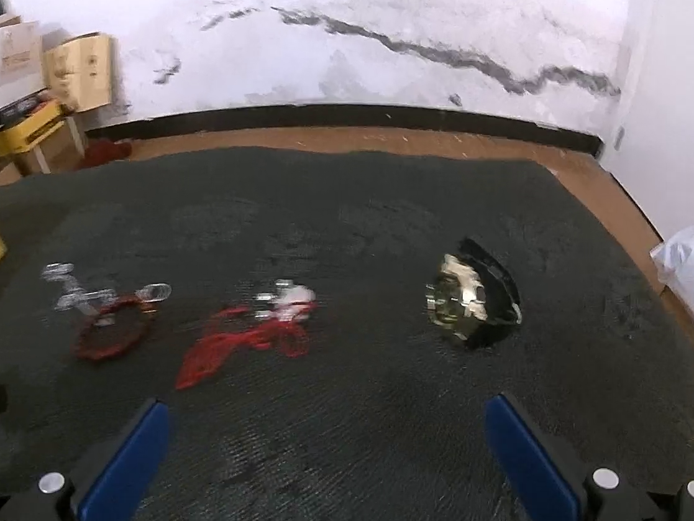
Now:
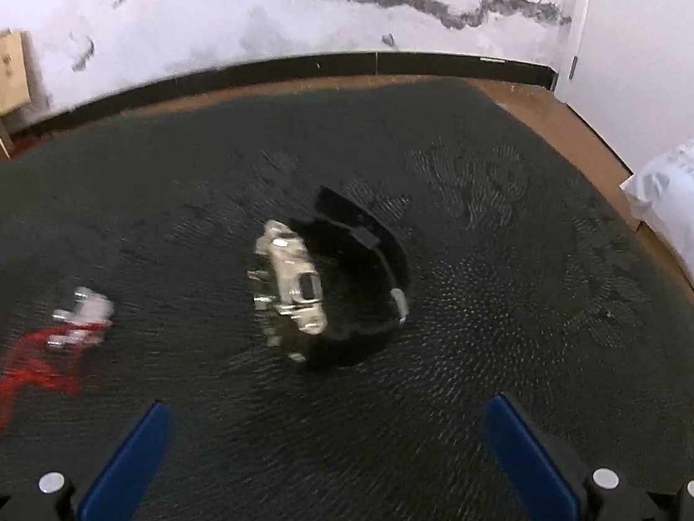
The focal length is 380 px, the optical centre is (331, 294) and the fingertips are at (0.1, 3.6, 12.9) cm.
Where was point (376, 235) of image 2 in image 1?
[501, 272]
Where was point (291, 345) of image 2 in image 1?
[463, 327]
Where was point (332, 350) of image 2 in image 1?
[481, 334]
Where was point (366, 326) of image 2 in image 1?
[503, 321]
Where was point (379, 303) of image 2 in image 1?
[507, 310]
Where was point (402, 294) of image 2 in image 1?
[518, 307]
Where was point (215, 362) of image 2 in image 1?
[401, 339]
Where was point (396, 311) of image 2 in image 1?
[516, 316]
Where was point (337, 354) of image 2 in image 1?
[480, 339]
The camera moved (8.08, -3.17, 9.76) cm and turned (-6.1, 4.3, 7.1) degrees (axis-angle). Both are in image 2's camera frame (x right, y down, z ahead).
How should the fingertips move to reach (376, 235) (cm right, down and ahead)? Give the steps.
In image 1: (501, 272)
Lens distortion: too large to triangulate
Depth ≈ 16.8 cm
Right of the camera = (x - centre x) · depth / focal length = (376 - 331) · 16.8 / 380 = 2.0 cm
Down from the camera = (y - centre y) · depth / focal length = (235 - 294) · 16.8 / 380 = -2.6 cm
From the fingertips = (right, down, depth) - fingertips = (2.0, -2.6, 16.8) - (0.1, 3.6, 12.9) = (1.9, -6.2, 3.9) cm
Is that point where the fingertips would close? no
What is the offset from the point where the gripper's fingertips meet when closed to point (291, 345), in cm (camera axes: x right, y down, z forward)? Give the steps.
In image 1: (463, 327)
Lens distortion: small
Corrected for the turn = (463, 327) rotated by (6.1, -4.3, -7.1) degrees = (432, 272)
Parallax in x = 432 - 291 = 141 px
Pixels from centre = 432 - 331 = 101 px
Depth = (focal length · move right - pixels from centre · move ahead) / parallax = (380 · 8.08 - 101 · 9.76) / 141 = (3070.4 - 985.76) / 141 = 2084.64 / 141 = 14.8 cm
Right of the camera = (x - centre x) · depth / focal length = (291 - 331) · 14.8 / 380 = -1.6 cm
Down from the camera = (y - centre y) · depth / focal length = (345 - 294) · 14.8 / 380 = 2.0 cm
From the fingertips = (right, down, depth) - fingertips = (-1.6, 2.0, 14.8) - (0.1, 3.6, 12.9) = (-1.7, -1.6, 1.9) cm
Is that point where the fingertips would close? no
